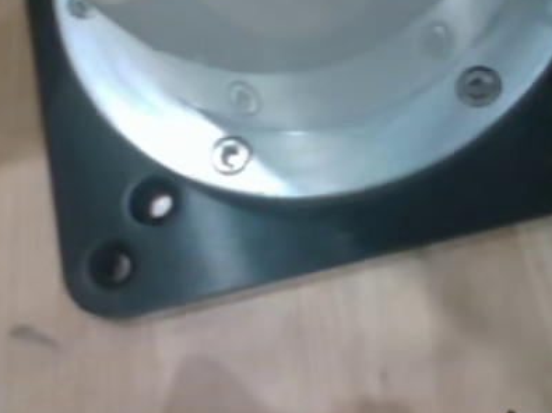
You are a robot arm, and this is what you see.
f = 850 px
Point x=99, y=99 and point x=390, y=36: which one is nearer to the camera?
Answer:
Point x=390, y=36, it seems.
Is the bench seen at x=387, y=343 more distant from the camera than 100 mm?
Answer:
yes
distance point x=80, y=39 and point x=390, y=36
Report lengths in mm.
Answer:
77 mm
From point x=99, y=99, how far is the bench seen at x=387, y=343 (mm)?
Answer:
84 mm
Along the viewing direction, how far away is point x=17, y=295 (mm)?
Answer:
The camera is 206 mm from point x=17, y=295.
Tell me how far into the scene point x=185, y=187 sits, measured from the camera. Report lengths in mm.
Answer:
It's roughly 197 mm from the lens.
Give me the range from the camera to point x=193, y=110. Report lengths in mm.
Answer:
187 mm or so.
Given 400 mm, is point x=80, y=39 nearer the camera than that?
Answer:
yes
